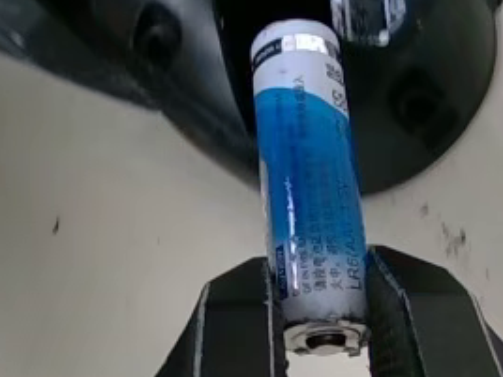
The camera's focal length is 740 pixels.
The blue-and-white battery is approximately 13mm in width.
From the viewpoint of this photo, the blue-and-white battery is 107mm away.
